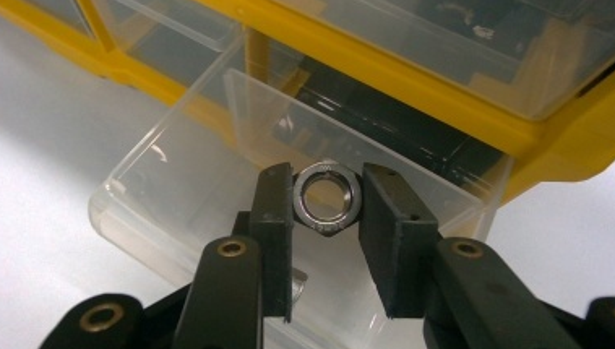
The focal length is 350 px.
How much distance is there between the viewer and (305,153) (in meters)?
0.171

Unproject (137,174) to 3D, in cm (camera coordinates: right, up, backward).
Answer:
(-6.1, 0.0, -12.3)

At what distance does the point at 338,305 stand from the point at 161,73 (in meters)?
0.187

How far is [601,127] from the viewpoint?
101mm

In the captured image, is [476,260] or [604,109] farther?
[604,109]

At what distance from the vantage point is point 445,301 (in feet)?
0.224

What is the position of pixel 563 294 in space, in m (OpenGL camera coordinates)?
(0.157, -0.074, -0.220)

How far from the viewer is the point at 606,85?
97 millimetres

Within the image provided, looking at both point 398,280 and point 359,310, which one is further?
point 359,310

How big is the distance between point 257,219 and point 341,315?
0.476 ft

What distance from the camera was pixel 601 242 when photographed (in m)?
0.239

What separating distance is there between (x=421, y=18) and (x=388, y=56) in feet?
0.060

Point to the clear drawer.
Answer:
[195, 185]

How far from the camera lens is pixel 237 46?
14.9 centimetres

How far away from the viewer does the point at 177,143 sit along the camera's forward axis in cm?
14.0

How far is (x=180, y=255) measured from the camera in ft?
0.291

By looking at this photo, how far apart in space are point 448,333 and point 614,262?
23.8 centimetres

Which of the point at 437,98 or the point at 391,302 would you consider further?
the point at 437,98
